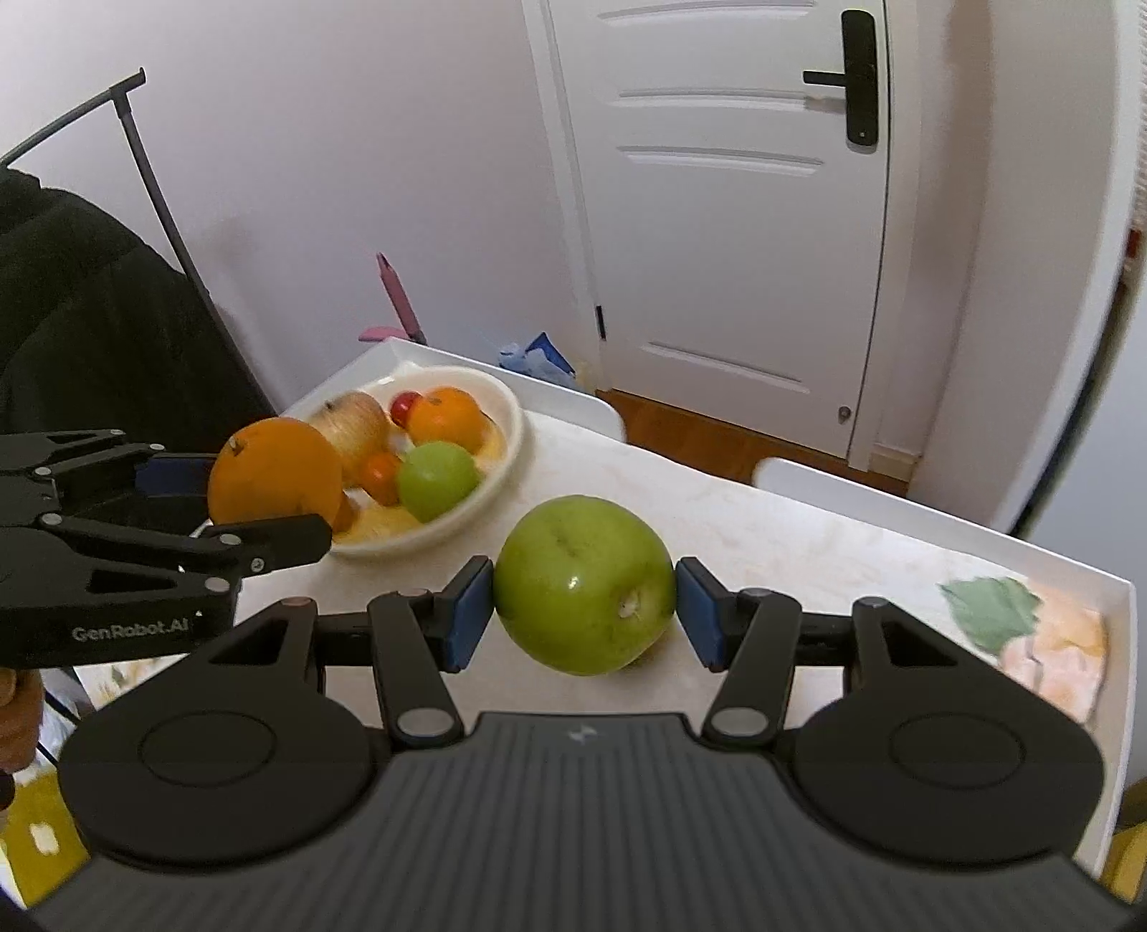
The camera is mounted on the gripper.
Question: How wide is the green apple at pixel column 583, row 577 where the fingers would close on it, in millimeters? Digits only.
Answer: 46

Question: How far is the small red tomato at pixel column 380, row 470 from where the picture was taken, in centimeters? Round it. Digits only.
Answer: 36

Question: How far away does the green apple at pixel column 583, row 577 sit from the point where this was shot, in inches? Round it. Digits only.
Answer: 5

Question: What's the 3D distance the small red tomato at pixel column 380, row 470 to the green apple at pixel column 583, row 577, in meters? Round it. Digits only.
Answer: 0.28

